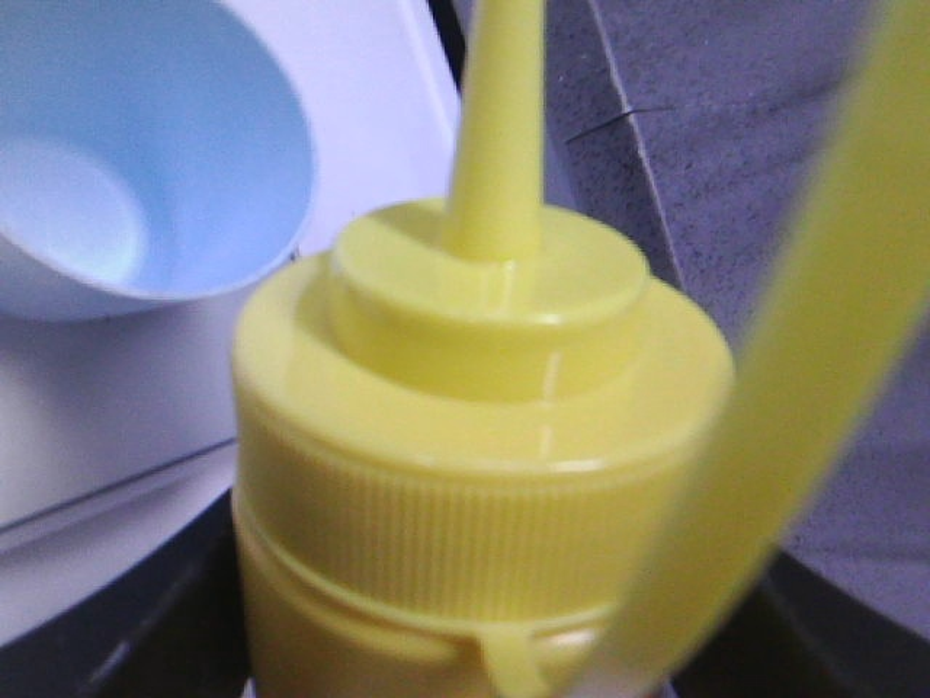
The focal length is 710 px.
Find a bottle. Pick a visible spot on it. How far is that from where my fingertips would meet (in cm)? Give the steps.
Where the fingertips would meet: at (478, 528), depth ≈ 11.7 cm
Bottle: at (480, 399), depth ≈ 6.9 cm
Forward = object depth - fingertip depth = 6.9 - 11.7 = -4.8 cm
Right of the fingertips ≈ -0.1 cm
Down from the fingertips ≈ -2.6 cm
Total distance = √(forward² + right² + down²) = √((-4.8)² + (-0.1)² + (-2.6)²) = 5.5 cm
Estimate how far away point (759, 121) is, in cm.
43.6
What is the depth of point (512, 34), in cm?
6.8
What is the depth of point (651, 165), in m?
0.333
